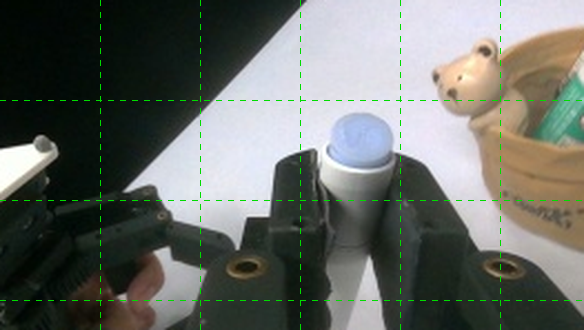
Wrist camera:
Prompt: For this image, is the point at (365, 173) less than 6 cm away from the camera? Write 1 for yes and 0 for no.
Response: 0

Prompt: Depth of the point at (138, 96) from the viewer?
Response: I'd estimate 106.0 cm.

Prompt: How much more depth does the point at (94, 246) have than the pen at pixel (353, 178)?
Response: 14.9 cm farther.

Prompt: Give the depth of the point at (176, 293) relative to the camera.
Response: Roughly 36.3 cm.

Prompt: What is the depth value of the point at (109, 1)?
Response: The point at (109, 1) sits about 99.2 cm away.

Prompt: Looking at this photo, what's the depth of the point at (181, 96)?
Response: 110.6 cm or so.

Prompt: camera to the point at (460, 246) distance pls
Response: About 7.5 cm from the camera.

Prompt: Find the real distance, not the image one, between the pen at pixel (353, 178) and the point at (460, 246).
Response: About 2.3 cm.

